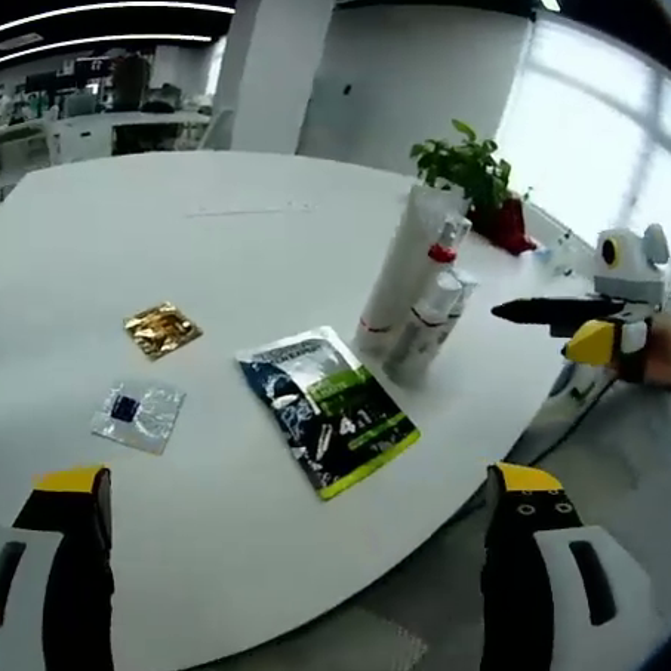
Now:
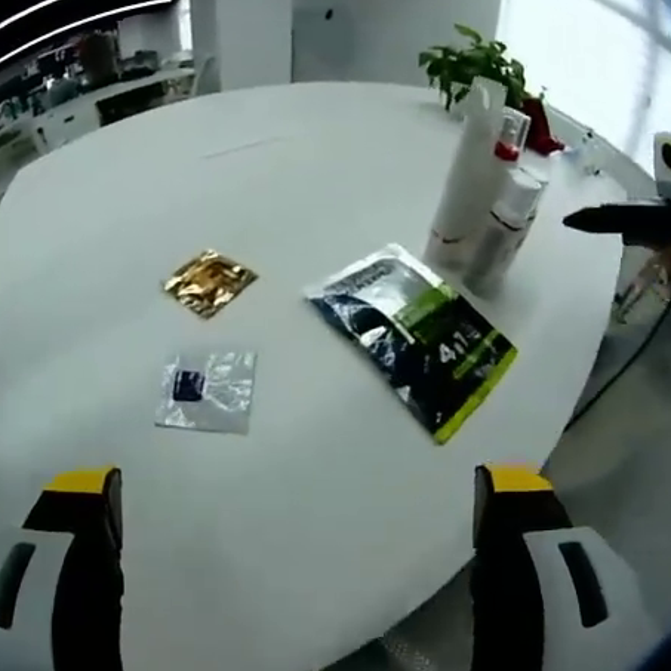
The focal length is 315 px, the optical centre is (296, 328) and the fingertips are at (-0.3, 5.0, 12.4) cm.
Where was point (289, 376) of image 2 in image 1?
[206, 420]
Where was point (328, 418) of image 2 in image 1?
[229, 459]
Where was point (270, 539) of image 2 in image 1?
[160, 543]
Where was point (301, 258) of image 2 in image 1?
[243, 325]
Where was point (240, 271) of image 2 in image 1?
[188, 327]
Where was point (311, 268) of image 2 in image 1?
[248, 335]
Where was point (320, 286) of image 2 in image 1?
[250, 352]
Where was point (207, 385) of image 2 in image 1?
[139, 411]
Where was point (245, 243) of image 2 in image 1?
[199, 304]
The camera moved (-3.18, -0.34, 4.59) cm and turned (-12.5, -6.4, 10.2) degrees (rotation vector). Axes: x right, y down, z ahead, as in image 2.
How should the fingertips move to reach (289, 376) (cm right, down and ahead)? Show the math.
Match in image 1: (206, 420)
Lens distortion: too large to triangulate
Depth by eye ≈ 21.6 cm
Right of the camera = (x - centre x) * depth / focal length = (289 - 296) * 21.6 / 315 = -0.5 cm
Down from the camera = (y - centre y) * depth / focal length = (376 - 328) * 21.6 / 315 = 3.3 cm
Offset = (right, down, depth) - fingertips = (-0.5, 3.3, 21.6) - (-0.3, 5.0, 12.4) = (-0.2, -1.7, 9.2) cm
Would the fingertips close on that exact spot? no
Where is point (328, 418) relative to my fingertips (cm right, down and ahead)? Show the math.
Match in image 1: (229, 459)
Lens distortion: too large to triangulate
Depth by eye ≈ 19.8 cm
Right of the camera ≈ 2.1 cm
Down from the camera ≈ 5.8 cm
Offset = (right, down, depth) - fingertips = (2.1, 5.8, 19.8) - (-0.3, 5.0, 12.4) = (2.4, 0.8, 7.4) cm
Would the fingertips close on that exact spot? no
